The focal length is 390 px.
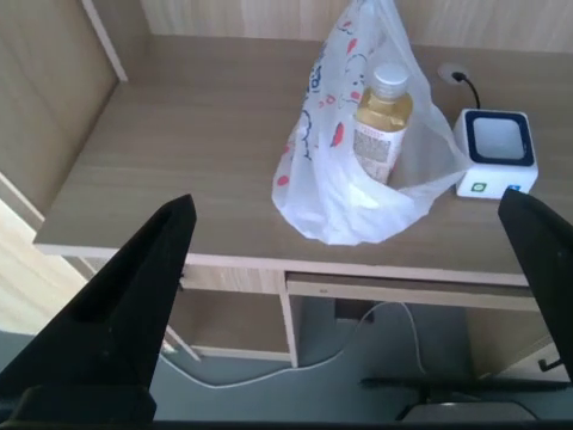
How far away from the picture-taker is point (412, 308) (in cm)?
117.4

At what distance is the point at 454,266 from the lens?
472mm

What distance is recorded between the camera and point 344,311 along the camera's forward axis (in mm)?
1176

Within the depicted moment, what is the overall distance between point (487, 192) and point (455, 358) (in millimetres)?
740

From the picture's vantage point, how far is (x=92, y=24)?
627 mm

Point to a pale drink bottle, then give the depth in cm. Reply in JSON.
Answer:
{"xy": [379, 121], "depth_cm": 43.9}

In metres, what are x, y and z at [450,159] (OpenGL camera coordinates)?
(0.211, 0.071, -0.503)

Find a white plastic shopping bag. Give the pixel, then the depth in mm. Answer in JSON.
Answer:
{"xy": [345, 166], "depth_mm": 411}

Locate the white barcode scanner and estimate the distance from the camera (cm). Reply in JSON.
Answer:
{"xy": [496, 149], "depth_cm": 50.7}

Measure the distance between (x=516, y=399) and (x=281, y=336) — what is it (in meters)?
0.674

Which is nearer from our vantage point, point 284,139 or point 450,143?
point 450,143

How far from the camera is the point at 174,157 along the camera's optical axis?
0.597 meters

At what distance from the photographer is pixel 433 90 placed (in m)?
0.667

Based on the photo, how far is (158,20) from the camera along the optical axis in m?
0.758

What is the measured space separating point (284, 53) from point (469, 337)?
0.924 meters

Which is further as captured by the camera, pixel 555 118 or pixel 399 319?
pixel 399 319

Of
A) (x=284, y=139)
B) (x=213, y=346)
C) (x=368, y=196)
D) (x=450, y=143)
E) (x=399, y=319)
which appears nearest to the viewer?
(x=368, y=196)

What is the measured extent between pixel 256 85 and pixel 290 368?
76.6cm

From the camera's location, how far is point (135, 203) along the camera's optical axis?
0.548m

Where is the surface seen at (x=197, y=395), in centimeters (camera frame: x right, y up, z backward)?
(-24.0, -48.8, -106.7)
